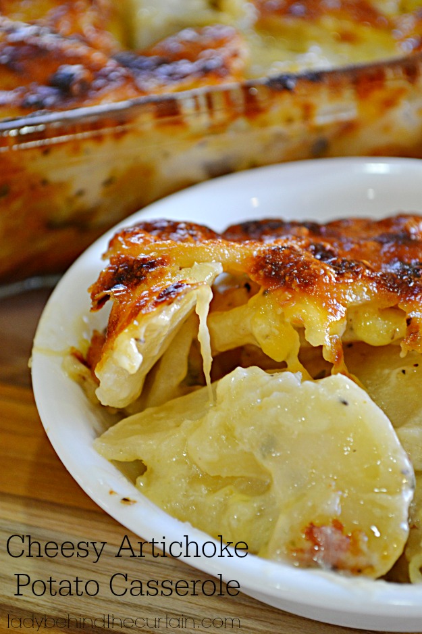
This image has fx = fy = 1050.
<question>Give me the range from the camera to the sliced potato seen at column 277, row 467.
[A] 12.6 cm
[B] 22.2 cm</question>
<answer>[B]</answer>
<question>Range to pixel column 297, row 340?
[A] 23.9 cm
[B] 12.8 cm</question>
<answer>[A]</answer>
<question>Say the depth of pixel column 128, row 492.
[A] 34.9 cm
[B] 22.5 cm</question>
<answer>[B]</answer>
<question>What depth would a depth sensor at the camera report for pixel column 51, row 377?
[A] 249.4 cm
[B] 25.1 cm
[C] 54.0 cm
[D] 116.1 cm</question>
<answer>[B]</answer>
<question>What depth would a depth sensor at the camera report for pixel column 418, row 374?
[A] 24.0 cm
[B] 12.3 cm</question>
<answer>[A]</answer>
